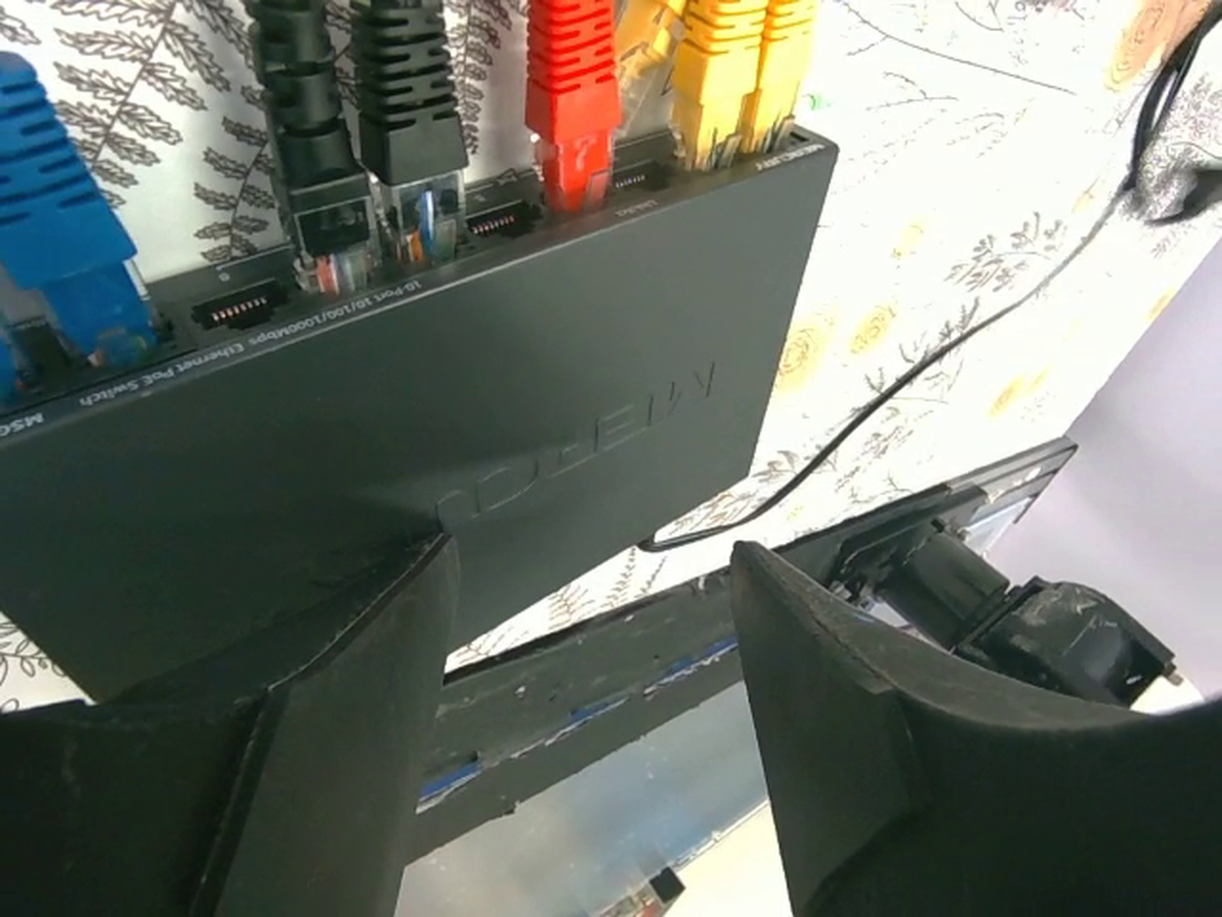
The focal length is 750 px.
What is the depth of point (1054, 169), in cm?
28.2
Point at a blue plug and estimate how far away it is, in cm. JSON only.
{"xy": [65, 247], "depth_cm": 8.4}
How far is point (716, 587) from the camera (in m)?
0.339
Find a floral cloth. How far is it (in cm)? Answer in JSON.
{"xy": [978, 115], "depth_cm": 22.4}
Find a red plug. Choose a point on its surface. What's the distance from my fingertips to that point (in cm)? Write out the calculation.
Where the fingertips would meet: at (589, 556), depth ≈ 14.9 cm
Red plug: at (569, 39), depth ≈ 10.7 cm
Forward = object depth - fingertip depth = 10.7 - 14.9 = -4.2 cm
Right of the fingertips ≈ -0.2 cm
Down from the fingertips ≈ -7.9 cm
Total distance = sqrt(forward^2 + right^2 + down^2) = sqrt((-4.2)^2 + (-0.2)^2 + (-7.9)^2) = 8.9 cm
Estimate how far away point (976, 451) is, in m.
0.473
